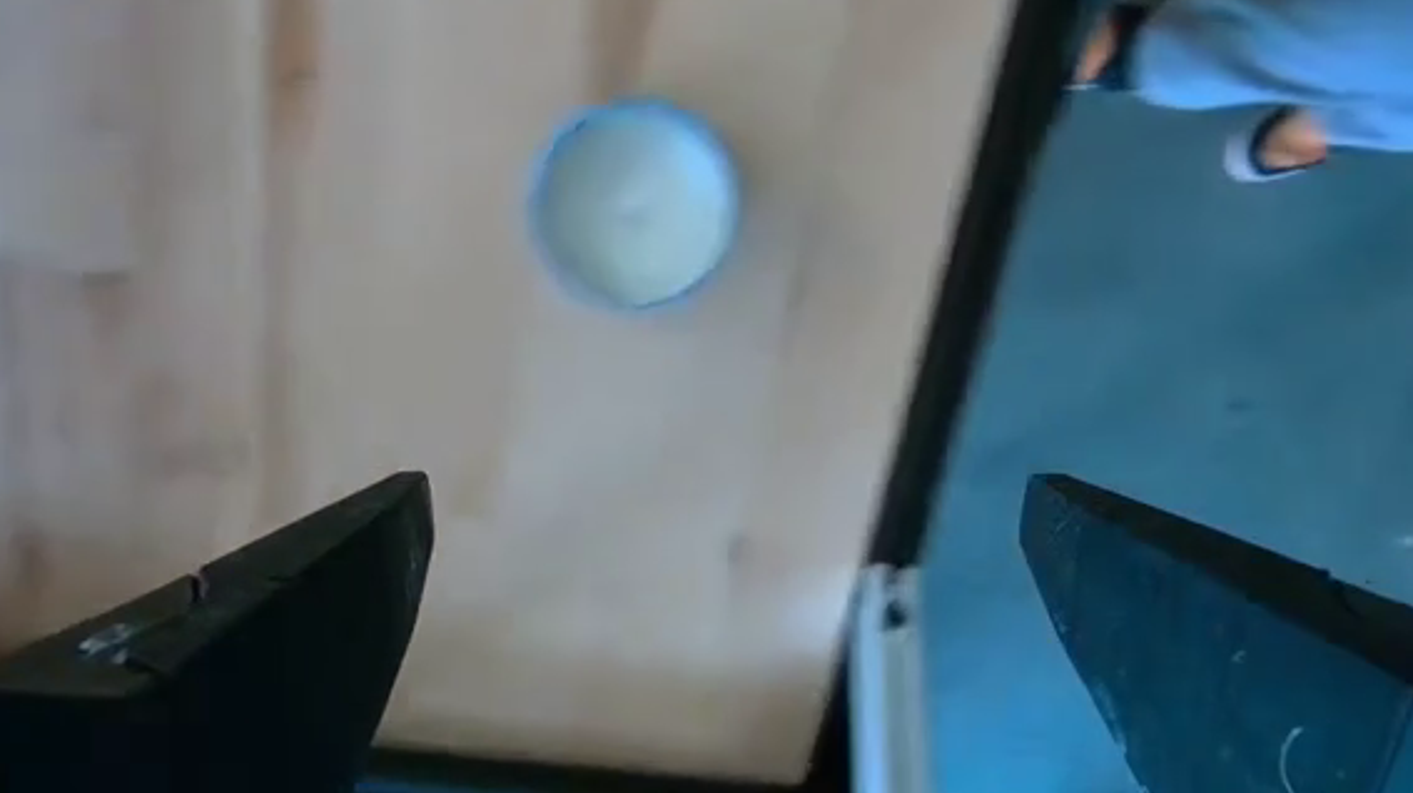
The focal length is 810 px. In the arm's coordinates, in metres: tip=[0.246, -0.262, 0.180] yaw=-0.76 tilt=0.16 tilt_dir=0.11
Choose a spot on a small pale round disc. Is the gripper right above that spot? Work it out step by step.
Small pale round disc: pixel (634, 200)
Spot straight below the gripper: (633, 323)
Gap right in the image: about -0.002 m
Gap up in the image: about 0.041 m
Image right, in the arm's axes = (cos(yaw), sin(yaw)) = (cos(-0.76), sin(-0.76)) = (0.725, -0.689)
Image up, in the arm's axes = (-sin(yaw), cos(yaw)) = (0.689, 0.725)
Move = gap right * image right + gap up * image up = -0.002 * (0.725, -0.689) + 0.041 * (0.689, 0.725) = (0.027, 0.031) m
Target = tip + move = (0.246, -0.262) + (0.027, 0.031) = (0.273, -0.231) m
Length of the move = sqrt(0.027^2 + 0.031^2) = 0.041 m
Lined up (within 0.02 m)? 0.041 >= 0.02, so no
